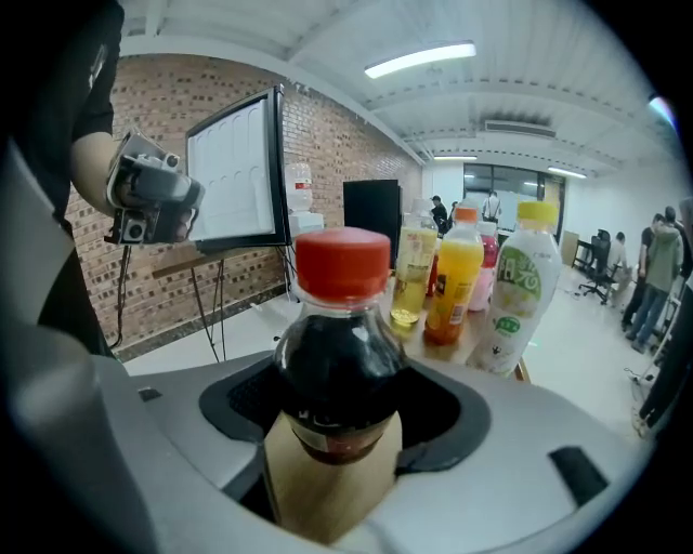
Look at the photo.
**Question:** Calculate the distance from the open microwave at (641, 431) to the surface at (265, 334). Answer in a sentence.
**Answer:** I'd need a view that shows the open microwave, and this one doesn't.

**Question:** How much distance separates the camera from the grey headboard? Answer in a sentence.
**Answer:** There isn't a grey headboard in this view.

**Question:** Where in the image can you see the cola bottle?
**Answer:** (338, 358)

